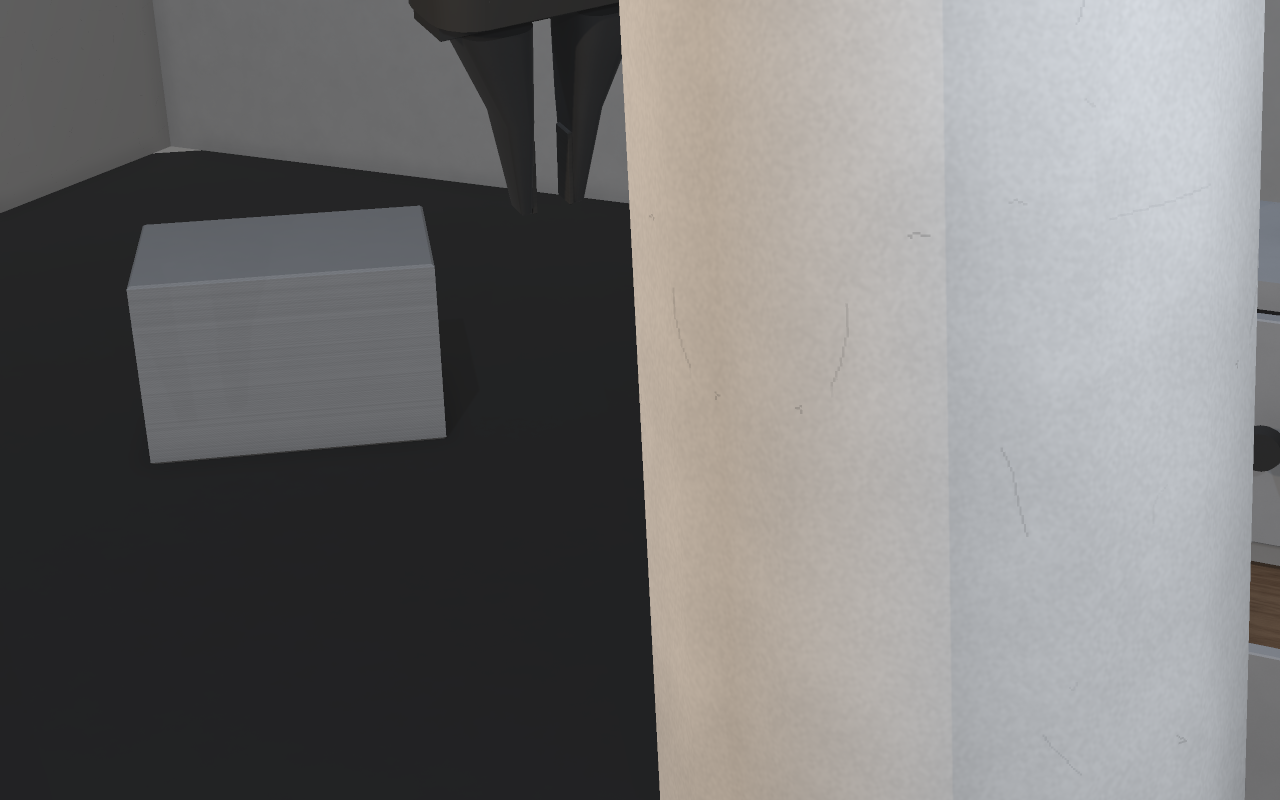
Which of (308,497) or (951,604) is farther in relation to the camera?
(308,497)

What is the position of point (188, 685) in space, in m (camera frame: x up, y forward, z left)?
(-0.353, 2.288, 0.559)

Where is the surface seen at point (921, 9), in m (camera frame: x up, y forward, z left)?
(0.040, 0.189, -0.029)

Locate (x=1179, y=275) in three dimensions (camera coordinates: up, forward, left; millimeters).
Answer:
(14, 202, -59)

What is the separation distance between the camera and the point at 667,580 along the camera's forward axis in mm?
231

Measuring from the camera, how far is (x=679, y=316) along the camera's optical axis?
0.705 feet

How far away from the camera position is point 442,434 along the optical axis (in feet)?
9.657

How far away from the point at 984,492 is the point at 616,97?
3.857 metres

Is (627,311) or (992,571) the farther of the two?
(627,311)

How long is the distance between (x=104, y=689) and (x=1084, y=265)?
2237mm

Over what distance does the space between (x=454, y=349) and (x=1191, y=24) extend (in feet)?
10.273

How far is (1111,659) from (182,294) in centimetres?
268.7

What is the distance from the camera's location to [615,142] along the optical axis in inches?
159.10

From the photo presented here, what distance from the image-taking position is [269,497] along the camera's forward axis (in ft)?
9.082

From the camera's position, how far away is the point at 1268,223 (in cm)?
118.4

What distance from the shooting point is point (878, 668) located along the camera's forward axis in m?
0.208

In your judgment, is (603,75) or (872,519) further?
(603,75)

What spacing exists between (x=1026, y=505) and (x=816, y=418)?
25mm

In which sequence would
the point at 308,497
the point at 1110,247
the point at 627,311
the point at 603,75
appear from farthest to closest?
the point at 627,311
the point at 308,497
the point at 603,75
the point at 1110,247

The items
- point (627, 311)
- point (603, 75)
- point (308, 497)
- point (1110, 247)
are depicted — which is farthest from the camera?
point (627, 311)

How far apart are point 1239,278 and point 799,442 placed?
0.055 m

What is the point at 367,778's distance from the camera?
2.098 meters

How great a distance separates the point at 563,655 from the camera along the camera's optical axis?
7.659ft
